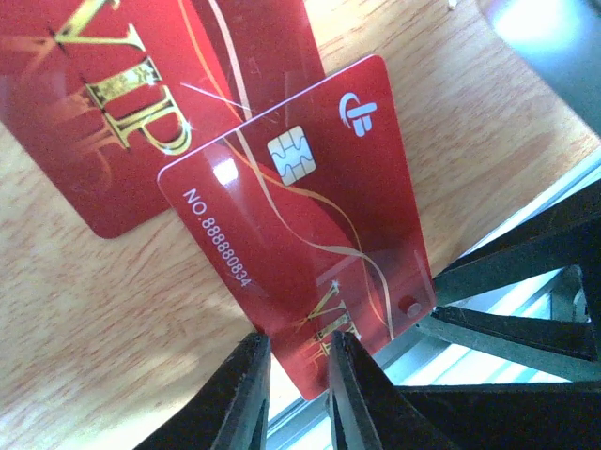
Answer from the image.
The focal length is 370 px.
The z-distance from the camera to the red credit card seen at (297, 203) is 3 inches.
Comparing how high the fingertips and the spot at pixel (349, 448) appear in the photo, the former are higher.
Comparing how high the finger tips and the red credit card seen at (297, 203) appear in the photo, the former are lower.
